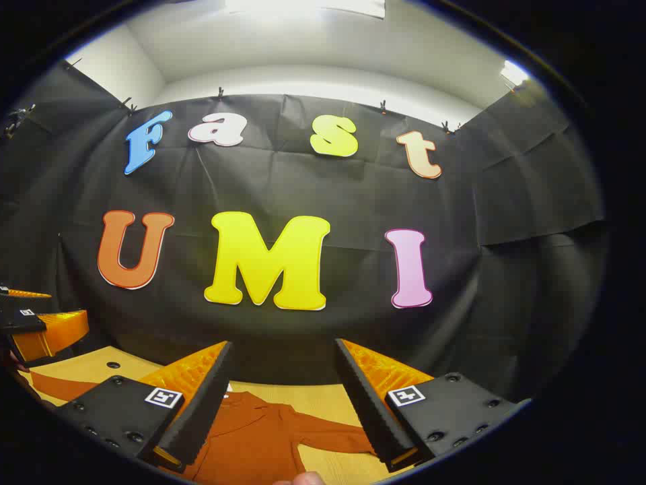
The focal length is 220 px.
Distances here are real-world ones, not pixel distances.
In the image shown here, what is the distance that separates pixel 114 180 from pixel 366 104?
1.20 metres

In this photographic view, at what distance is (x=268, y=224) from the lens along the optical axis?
24.52 inches

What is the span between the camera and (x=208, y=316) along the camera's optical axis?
0.53 meters

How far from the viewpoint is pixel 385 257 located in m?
0.69

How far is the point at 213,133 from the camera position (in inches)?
25.47

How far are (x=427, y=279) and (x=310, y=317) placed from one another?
44.3 cm

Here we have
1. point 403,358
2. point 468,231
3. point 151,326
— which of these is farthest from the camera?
point 468,231

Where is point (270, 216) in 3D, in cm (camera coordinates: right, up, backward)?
(-15.7, 8.9, -62.9)

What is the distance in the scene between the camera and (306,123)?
76.5 cm

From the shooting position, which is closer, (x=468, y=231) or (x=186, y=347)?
(x=186, y=347)

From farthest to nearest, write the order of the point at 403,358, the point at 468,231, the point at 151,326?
the point at 468,231 > the point at 403,358 > the point at 151,326

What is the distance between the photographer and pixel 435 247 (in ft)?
2.46

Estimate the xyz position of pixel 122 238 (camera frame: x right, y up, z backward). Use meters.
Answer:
(-0.667, 0.024, -0.490)

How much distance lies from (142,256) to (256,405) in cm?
63.9

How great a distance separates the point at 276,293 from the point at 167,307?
1.163 ft

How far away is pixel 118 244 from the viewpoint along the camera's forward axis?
1.577 ft

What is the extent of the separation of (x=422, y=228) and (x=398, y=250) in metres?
0.16

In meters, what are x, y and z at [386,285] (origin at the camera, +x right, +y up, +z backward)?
(0.211, -0.157, -0.670)

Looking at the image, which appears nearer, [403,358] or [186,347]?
[186,347]

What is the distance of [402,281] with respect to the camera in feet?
2.25

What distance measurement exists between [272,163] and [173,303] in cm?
61.9

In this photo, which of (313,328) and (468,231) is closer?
(313,328)

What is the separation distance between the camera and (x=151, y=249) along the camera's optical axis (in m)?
0.53
